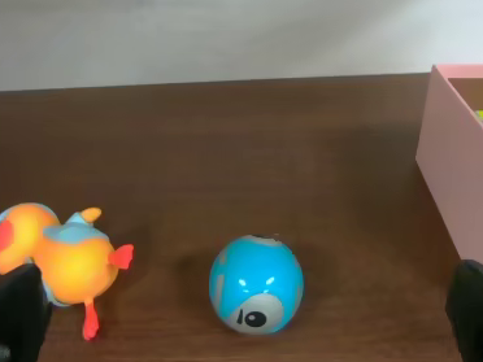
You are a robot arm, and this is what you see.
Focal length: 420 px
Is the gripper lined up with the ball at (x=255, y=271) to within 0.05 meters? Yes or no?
No.
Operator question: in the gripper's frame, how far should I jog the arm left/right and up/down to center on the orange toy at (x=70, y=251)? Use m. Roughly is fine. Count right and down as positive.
(-0.12, 0.11)
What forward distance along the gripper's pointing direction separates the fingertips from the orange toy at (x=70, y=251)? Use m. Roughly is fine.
0.14
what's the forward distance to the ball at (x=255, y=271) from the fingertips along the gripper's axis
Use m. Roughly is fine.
0.11
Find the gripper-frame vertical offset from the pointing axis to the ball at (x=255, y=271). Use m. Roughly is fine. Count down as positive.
0.11
